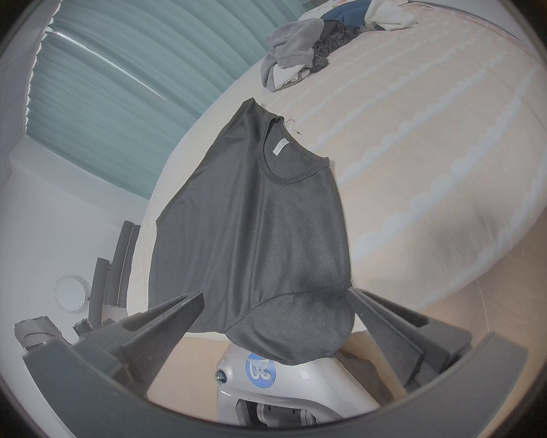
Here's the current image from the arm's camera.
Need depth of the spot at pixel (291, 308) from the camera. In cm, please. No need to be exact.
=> 14 cm.
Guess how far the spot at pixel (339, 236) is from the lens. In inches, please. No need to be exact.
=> Somewhere near 6 in.
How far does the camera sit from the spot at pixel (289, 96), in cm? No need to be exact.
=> Its depth is about 30 cm.
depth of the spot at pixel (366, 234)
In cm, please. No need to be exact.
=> Close to 13 cm.
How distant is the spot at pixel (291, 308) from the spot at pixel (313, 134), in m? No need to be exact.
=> About 0.23 m.
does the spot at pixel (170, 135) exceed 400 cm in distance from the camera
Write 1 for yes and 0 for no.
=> 0
